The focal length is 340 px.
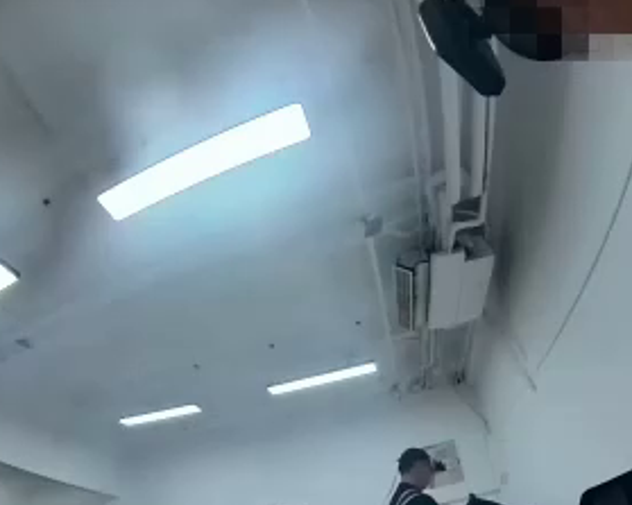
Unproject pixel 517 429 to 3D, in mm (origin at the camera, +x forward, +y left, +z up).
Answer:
(2946, -2144, -1713)

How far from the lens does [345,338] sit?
404.1 cm

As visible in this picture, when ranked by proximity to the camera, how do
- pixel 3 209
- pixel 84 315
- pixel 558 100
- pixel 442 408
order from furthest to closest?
pixel 442 408 > pixel 84 315 > pixel 3 209 > pixel 558 100

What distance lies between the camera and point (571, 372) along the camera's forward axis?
2.00 m

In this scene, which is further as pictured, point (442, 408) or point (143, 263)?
point (442, 408)

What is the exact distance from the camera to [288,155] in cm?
263.6

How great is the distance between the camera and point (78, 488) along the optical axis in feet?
12.01

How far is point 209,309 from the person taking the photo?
3.42 metres

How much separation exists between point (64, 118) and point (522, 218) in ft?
11.22

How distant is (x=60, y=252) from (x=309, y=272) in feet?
7.91

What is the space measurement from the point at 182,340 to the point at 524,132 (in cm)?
378.3

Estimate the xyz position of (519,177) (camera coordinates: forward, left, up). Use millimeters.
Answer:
(2363, -1468, 592)

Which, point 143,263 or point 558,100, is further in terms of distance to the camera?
point 143,263

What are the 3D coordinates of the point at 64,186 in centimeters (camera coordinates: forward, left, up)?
(243.1, 201.8, 63.5)

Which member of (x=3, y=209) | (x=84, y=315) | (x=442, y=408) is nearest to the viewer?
(x=3, y=209)

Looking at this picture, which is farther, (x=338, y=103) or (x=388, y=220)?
(x=388, y=220)

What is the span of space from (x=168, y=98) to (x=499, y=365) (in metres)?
3.87

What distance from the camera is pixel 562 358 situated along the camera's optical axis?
2111mm

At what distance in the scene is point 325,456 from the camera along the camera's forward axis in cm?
413.1

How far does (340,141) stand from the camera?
263.0 cm

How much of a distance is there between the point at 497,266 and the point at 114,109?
11.190 ft

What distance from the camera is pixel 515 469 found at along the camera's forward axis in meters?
3.00

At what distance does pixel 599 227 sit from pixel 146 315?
3.81m
